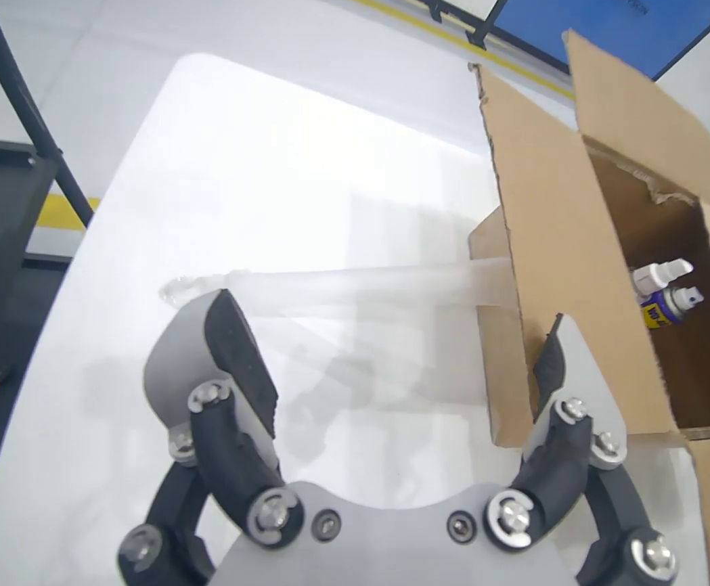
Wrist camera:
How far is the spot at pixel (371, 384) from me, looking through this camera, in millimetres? 277mm
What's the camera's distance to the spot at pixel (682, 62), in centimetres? 193.5cm
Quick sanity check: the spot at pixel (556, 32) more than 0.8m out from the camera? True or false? true
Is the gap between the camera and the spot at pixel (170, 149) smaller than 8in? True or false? false
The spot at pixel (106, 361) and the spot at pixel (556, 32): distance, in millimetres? 2848mm
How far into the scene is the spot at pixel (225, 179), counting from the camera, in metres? 0.316m
